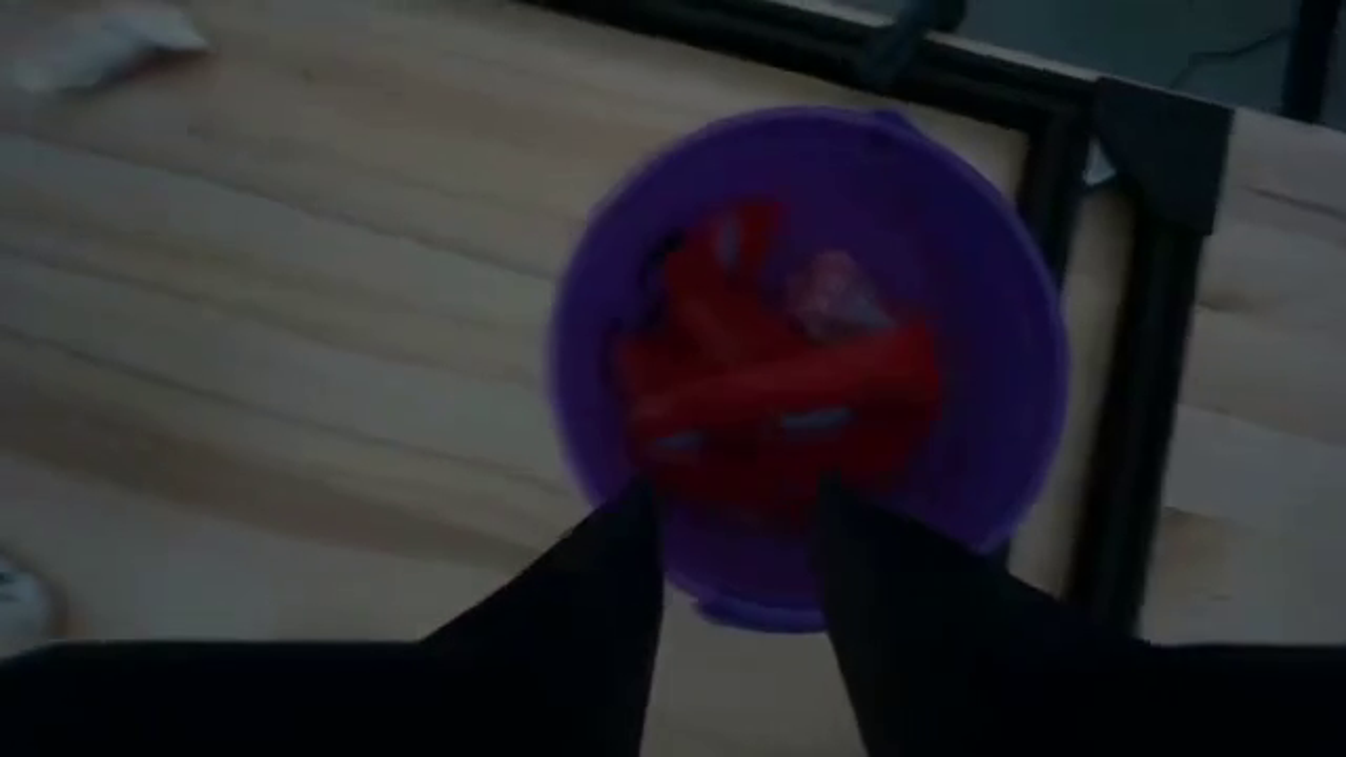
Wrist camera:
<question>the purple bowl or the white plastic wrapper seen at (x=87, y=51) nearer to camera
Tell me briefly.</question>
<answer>Should be the purple bowl.</answer>
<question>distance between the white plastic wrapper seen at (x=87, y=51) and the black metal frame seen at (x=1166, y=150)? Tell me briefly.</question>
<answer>roughly 510 mm</answer>
